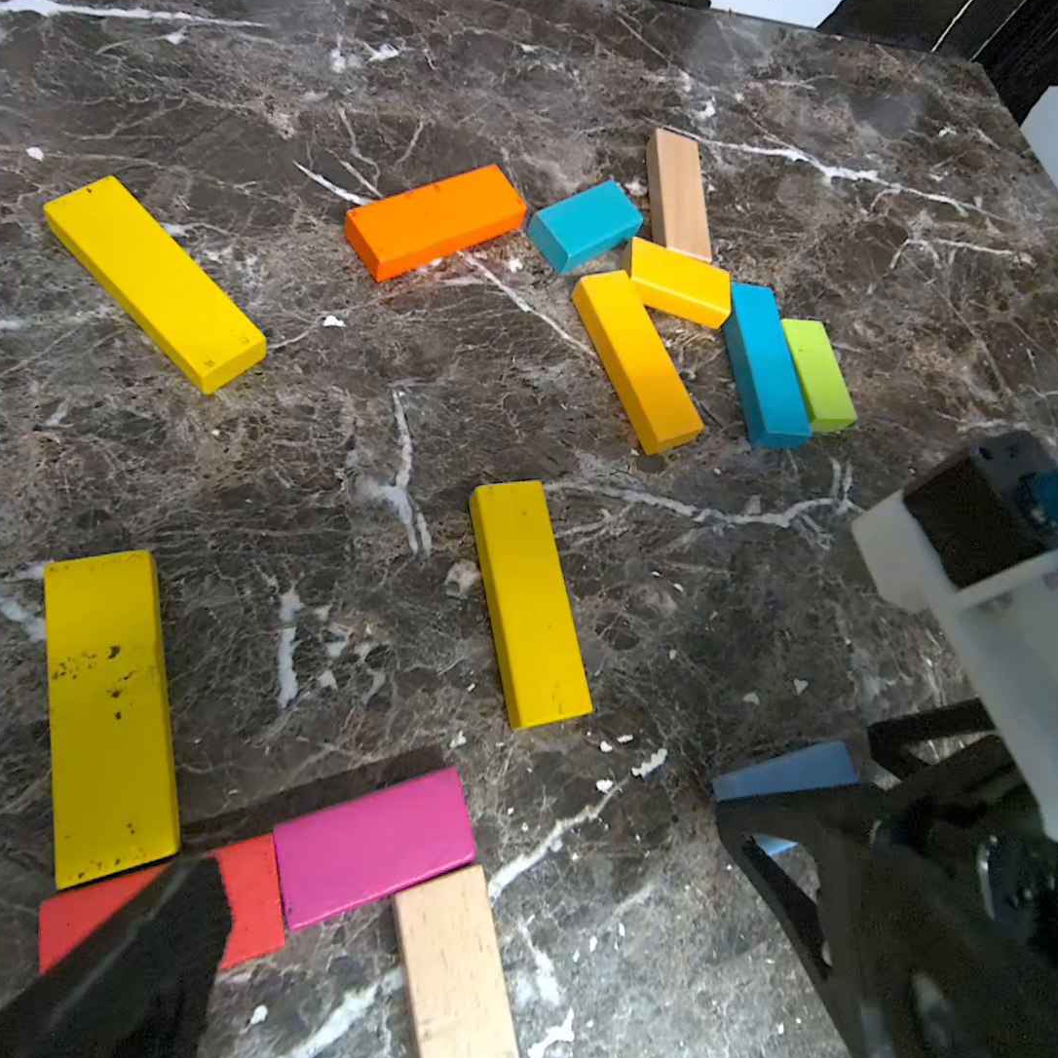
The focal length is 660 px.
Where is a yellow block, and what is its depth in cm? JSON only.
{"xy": [104, 225], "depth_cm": 25.6}
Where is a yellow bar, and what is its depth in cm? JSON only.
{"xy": [526, 594], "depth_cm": 25.7}
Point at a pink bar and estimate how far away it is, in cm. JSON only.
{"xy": [384, 843], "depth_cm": 21.0}
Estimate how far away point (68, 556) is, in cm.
22.3
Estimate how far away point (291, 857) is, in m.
0.200
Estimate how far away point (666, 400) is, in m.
0.319
